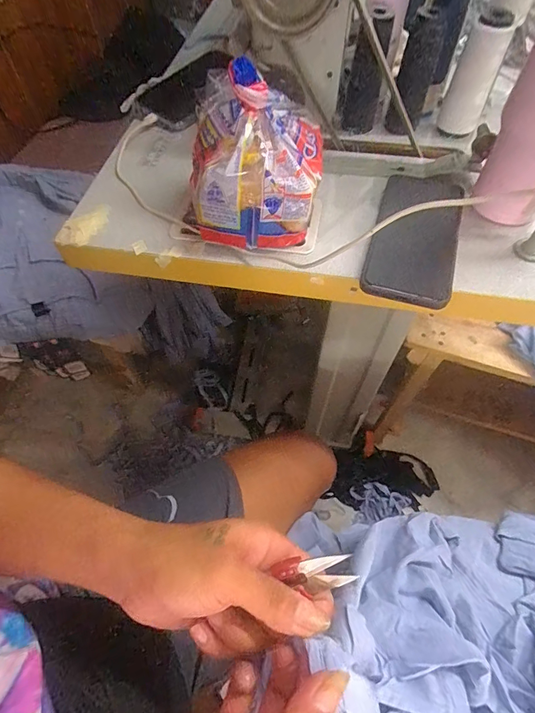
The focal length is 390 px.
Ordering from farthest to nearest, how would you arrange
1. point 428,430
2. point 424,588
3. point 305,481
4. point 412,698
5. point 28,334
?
point 428,430 → point 28,334 → point 305,481 → point 424,588 → point 412,698

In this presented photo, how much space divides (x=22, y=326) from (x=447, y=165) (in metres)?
0.676

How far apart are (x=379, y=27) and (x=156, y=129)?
0.878 feet

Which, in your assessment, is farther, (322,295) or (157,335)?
(157,335)

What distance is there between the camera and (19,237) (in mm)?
657

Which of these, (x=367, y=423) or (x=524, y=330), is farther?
(x=367, y=423)

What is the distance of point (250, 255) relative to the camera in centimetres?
38.0

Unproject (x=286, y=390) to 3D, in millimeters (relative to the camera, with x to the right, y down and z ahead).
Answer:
(55, 97, 1109)

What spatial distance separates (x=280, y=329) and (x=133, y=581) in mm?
924

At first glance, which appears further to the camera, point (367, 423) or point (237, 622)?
point (367, 423)

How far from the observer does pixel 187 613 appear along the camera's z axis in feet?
0.750

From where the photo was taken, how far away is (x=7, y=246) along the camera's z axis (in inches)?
25.67

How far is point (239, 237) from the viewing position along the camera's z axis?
37.0 cm

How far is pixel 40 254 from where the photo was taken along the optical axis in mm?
649

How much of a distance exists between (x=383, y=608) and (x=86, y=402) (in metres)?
0.946

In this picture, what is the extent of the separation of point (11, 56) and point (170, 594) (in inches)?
34.61

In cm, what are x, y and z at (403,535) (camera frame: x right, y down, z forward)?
(15.5, 20.5, 44.6)

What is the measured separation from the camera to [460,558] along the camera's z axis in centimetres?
45.3

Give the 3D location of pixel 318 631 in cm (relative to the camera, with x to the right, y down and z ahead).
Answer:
(3.0, 16.4, 23.3)

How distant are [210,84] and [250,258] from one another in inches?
5.79

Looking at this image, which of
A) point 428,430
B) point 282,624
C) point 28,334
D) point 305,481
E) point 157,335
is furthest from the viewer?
point 428,430

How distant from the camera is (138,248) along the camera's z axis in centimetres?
38.5

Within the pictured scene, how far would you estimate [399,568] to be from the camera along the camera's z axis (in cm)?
40.6
